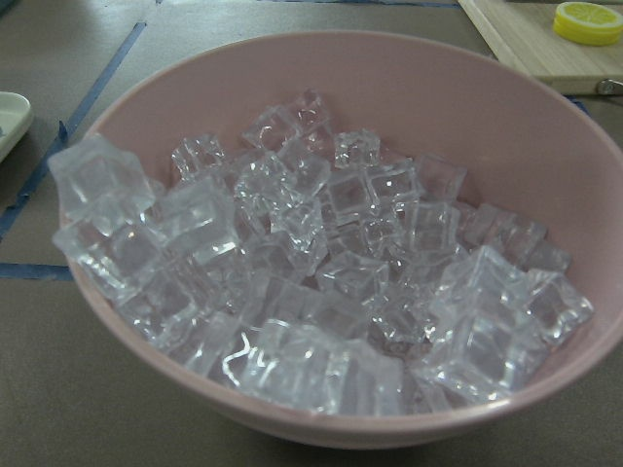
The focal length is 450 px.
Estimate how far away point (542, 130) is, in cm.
20.1
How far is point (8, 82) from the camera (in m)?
0.384
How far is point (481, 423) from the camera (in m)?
0.110
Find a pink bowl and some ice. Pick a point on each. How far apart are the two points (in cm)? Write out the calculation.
Pink bowl: at (539, 160), depth ≈ 20.3 cm
Ice: at (355, 146), depth ≈ 23.5 cm
Offset in the image plane ≈ 8.1 cm
Depth offset = 23.5 - 20.3 = 3.2 cm
Straight-line distance = √(offset in the image plane² + depth offset²) = √(8.1² + 3.2²) = 8.7 cm
